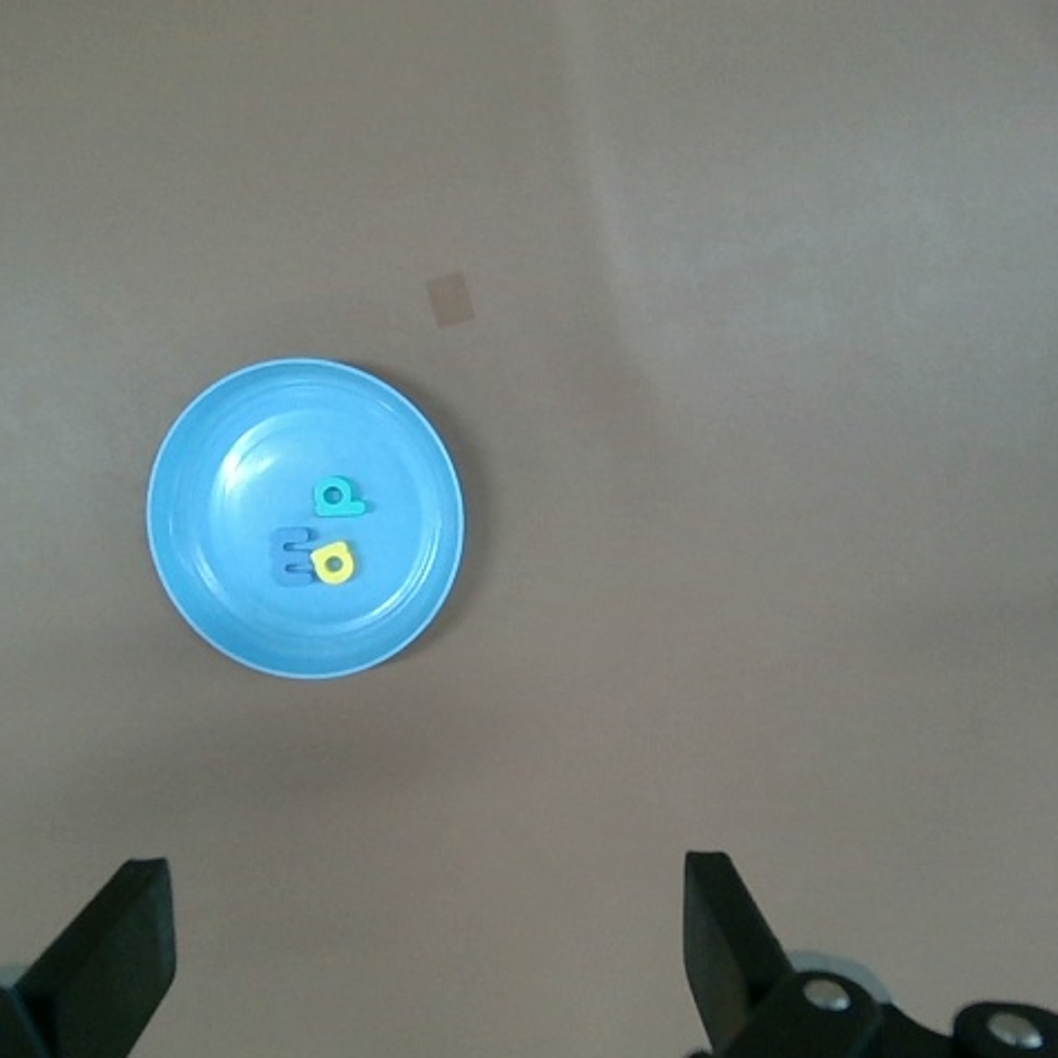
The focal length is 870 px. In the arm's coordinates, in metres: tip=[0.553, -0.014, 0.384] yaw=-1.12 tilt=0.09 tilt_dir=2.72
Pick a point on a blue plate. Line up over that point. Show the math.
Blue plate: pixel (304, 492)
Where the gripper would land: (513, 553)
Offset right in the image ≈ -0.131 m
Offset up in the image ≈ 0.042 m
Image right, in the arm's axes = (cos(yaw), sin(yaw)) = (cos(-1.12), sin(-1.12)) = (0.436, -0.900)
Image up, in the arm's axes = (-sin(yaw), cos(yaw)) = (0.900, 0.436)
Move = offset right · image right + offset up · image up = -0.131 · (0.436, -0.900) + 0.042 · (0.900, 0.436) = (-0.019, 0.136) m
Target = tip + move = (0.553, -0.014) + (-0.019, 0.136) = (0.534, 0.122) m
Distance to move = √((-0.019)² + 0.136²) = 0.137 m
Lined up to begin with (within 0.02 m)? 0.137 ≥ 0.02, so no
